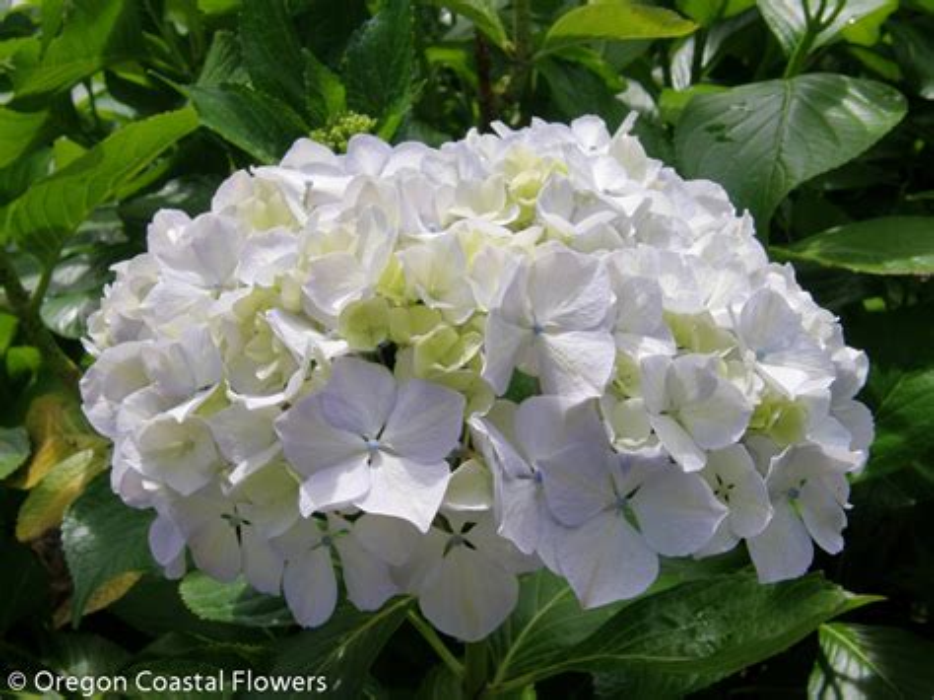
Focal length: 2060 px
[request] open gripper how much for the white petal at pixel (605, 560)? Spell it out.
[reply] Twenty-four millimetres.
[request] Tell me how far it is between the green leaf at pixel (781, 135) and the white petal at pixel (605, 560). Spell it out.
[reply] Two hundred thirty-five millimetres.
